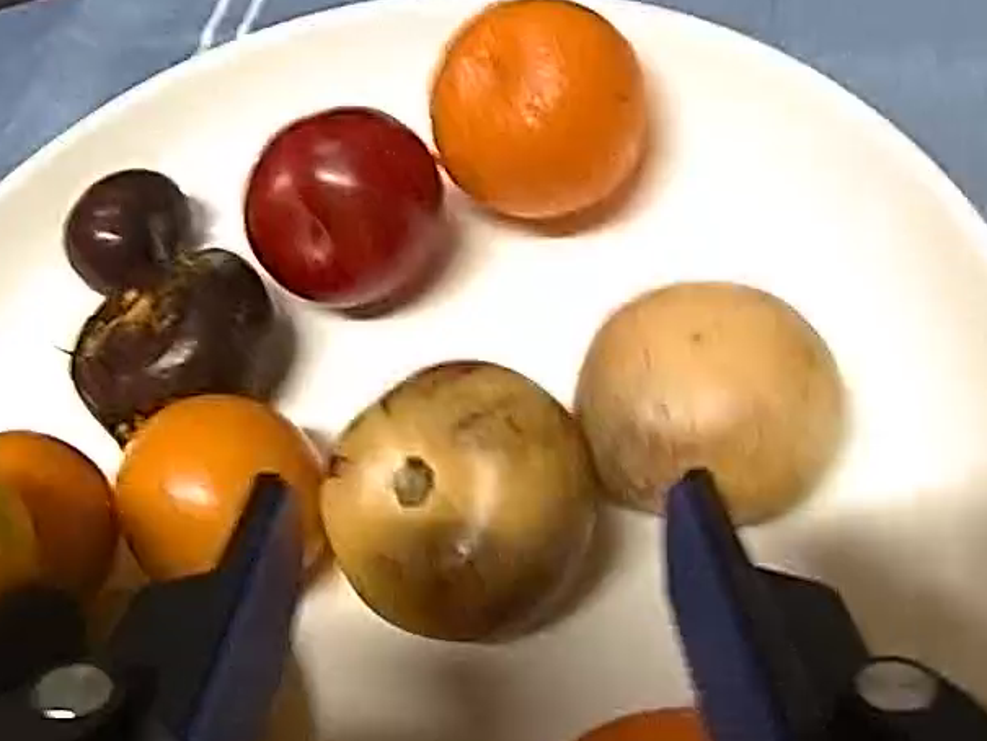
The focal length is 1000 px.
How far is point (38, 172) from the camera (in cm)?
23.1
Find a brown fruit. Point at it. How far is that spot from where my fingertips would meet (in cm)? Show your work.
Where the fingertips would meet: pixel (492, 521), depth: about 12.9 cm
Brown fruit: pixel (459, 503), depth: about 14.7 cm
Forward = object depth - fingertip depth = 14.7 - 12.9 = 1.8 cm
Right of the fingertips: about -0.5 cm
Down from the fingertips: about 0.2 cm
Total distance = sqrt(forward^2 + right^2 + down^2) = sqrt(1.8^2 + (-0.5)^2 + 0.2^2) = 1.9 cm
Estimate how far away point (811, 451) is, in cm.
15.2
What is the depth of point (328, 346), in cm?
20.8
